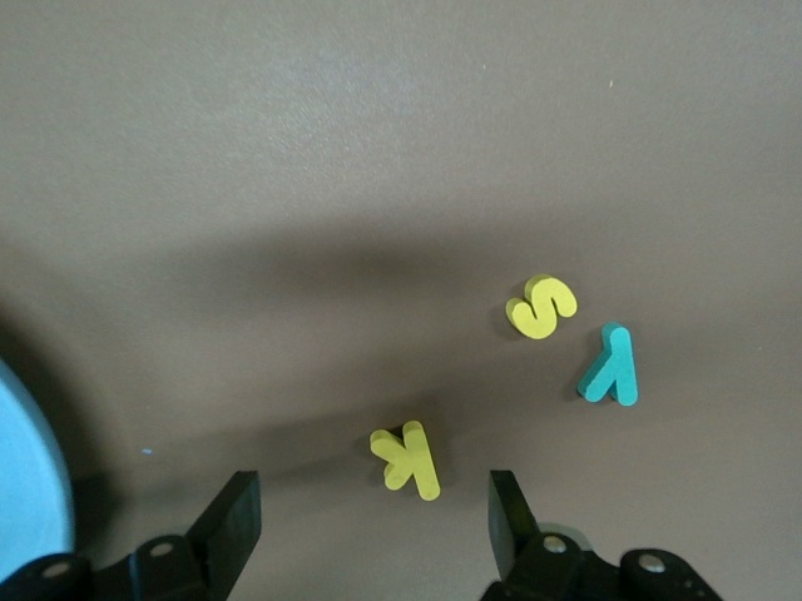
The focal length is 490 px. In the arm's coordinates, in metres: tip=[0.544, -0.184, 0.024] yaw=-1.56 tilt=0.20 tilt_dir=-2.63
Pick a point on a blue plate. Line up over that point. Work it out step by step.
Blue plate: at (38, 525)
Where the gripper would land: (371, 446)
Offset right in the image ≈ -0.120 m
Offset up in the image ≈ -0.015 m
Image right, in the arm's axes = (cos(yaw), sin(yaw)) = (cos(-1.56), sin(-1.56)) = (0.011, -1.000)
Image up, in the arm's axes = (-sin(yaw), cos(yaw)) = (1.000, 0.011)
Move = offset right · image right + offset up · image up = -0.120 · (0.011, -1.000) + (-0.015) · (1.000, 0.011) = (-0.016, 0.120) m
Target = tip + move = (0.544, -0.184) + (-0.016, 0.120) = (0.528, -0.064) m
Distance to move = √((-0.016)² + 0.120²) = 0.121 m
Already lined up (within 0.02 m)? 0.121 ≥ 0.02, so no
